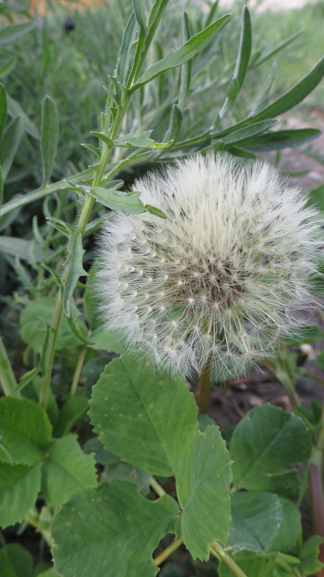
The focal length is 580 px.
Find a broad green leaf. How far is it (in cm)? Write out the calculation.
Location: (204, 492)
Endpoints: (202, 560), (207, 427)
Apparent size = sqrt((207 - 202)^2 + (560 - 427)^2) = 133 px
Physical size ≈ 2.5 cm
Depth = focal length * physical size / apparent size = 580 * 2.5 / 133 = 10.9 cm
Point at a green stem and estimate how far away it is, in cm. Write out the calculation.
Location: (204, 389)
Endpoints: (203, 412), (207, 361)
Apparent size = sqrt((207 - 203)^2 + (412 - 361)^2) = 51 px
Physical size ≈ 1.3 cm
Depth = focal length * physical size / apparent size = 580 * 1.3 / 51 = 14.8 cm
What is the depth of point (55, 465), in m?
0.15
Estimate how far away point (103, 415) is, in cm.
13.4
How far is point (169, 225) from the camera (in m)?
0.13
